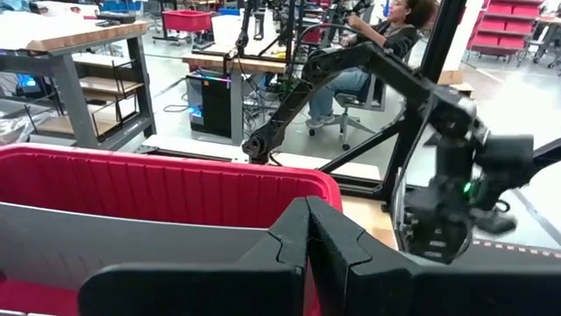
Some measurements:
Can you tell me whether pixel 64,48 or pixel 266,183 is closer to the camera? pixel 266,183
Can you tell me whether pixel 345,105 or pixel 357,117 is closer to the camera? pixel 345,105
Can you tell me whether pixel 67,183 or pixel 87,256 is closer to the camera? pixel 87,256
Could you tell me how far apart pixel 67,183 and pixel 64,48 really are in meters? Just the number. 1.08
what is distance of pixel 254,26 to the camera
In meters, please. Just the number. 2.35
